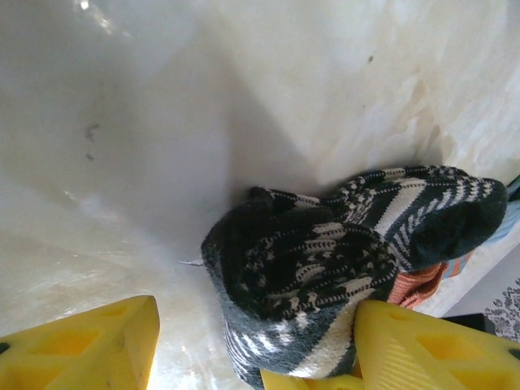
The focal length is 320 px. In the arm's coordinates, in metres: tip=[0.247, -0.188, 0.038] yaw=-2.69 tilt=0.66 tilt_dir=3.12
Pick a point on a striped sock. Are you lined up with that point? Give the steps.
Striped sock: pixel (309, 260)
Going straight down, the gripper lands at: (214, 255)
Offset right in the image: about 0.018 m
Offset up in the image: about 0.014 m
Image right, in the arm's axes = (cos(yaw), sin(yaw)) = (cos(-2.69), sin(-2.69)) = (-0.900, -0.436)
Image up, in the arm's axes = (-sin(yaw), cos(yaw)) = (0.436, -0.900)
Move = offset right * image right + offset up * image up = 0.018 * (-0.900, -0.436) + 0.014 * (0.436, -0.900) = (-0.010, -0.020) m
Goal = tip + move = (0.247, -0.188) + (-0.010, -0.020) = (0.237, -0.208) m
Length of the move = sqrt((-0.010)^2 + (-0.020)^2) = 0.022 m
Lined up (within 0.02 m)? 0.022 >= 0.02, so no
